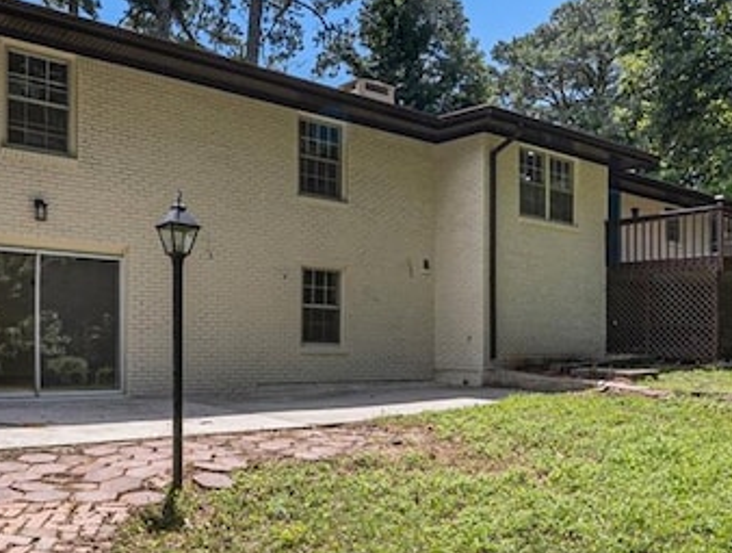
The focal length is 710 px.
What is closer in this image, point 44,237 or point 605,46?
point 44,237

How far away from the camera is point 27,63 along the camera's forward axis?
893cm

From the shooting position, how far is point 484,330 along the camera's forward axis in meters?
12.6

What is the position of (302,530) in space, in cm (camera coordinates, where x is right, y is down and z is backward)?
(-38, 150, -417)

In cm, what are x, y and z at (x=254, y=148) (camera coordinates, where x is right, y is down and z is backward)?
(-177, -200, -1114)

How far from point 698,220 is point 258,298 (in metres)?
10.8

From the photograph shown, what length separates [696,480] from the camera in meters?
5.28

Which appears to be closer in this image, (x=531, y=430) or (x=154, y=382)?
(x=531, y=430)

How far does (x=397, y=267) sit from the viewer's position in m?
13.0

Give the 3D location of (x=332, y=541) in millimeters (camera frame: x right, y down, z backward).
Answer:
(-198, 1510, -4045)

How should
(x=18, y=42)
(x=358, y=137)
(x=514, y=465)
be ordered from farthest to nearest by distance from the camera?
1. (x=358, y=137)
2. (x=18, y=42)
3. (x=514, y=465)

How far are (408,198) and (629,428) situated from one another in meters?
7.09

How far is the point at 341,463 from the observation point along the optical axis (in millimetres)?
5666

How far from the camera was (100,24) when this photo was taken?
29.4 ft

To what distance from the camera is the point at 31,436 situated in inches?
248

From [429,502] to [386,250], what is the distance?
8287 millimetres

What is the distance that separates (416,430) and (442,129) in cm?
750

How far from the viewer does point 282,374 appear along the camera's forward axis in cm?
1123

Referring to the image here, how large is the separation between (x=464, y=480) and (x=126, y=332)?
5.91 meters

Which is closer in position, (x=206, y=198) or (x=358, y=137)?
(x=206, y=198)

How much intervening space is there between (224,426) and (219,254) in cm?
374

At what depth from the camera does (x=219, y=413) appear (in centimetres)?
851

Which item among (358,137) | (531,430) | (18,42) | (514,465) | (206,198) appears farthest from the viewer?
(358,137)
